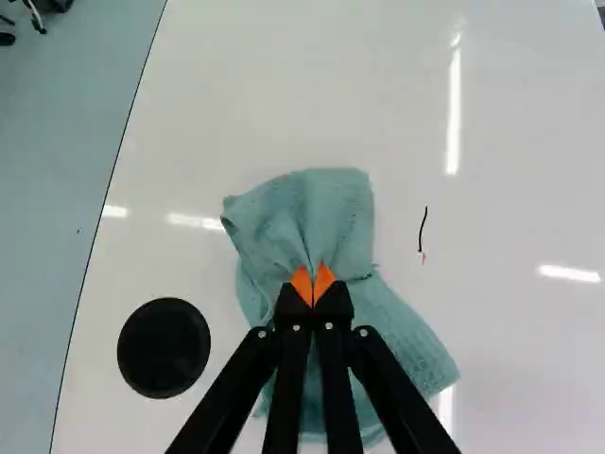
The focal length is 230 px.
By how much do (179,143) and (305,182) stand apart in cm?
15.8

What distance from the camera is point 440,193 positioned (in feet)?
0.778

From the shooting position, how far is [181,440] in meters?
0.078

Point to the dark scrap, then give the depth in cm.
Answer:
(422,227), 23.0 cm

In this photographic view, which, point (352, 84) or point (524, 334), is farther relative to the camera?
point (352, 84)

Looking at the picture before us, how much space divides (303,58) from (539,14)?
327 mm

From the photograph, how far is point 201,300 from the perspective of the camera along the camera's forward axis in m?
0.219

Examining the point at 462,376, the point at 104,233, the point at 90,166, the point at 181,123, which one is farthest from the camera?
the point at 90,166

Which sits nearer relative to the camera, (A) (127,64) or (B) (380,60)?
(B) (380,60)

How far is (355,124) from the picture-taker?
0.830 feet

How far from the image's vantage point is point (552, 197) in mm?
235

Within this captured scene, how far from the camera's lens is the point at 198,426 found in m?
0.082

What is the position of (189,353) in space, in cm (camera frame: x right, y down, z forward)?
(-11.3, 10.9, 20.9)

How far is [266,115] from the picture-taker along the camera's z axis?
0.840 ft

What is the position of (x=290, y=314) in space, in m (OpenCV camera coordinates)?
(-0.012, 0.045, 0.130)

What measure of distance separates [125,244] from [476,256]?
1.171 feet

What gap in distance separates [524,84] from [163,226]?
17.46 inches

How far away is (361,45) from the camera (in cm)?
27.2

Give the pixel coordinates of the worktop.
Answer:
[284,94]
